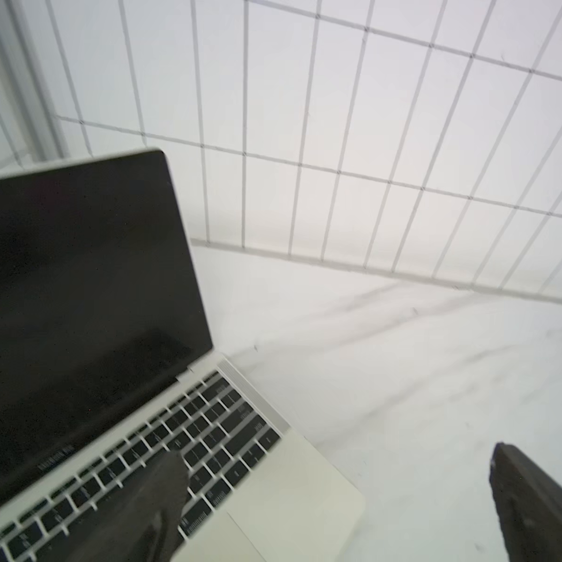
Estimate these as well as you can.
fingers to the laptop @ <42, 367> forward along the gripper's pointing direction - 11 centimeters
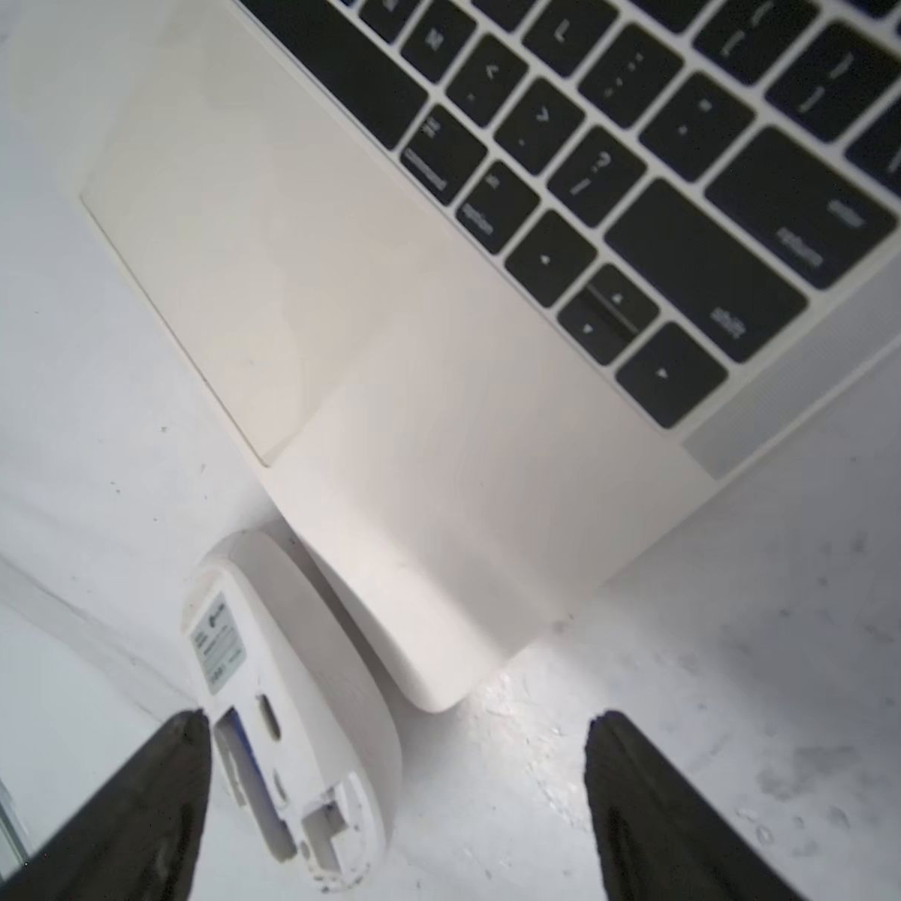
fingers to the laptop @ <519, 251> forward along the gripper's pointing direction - 7 centimeters
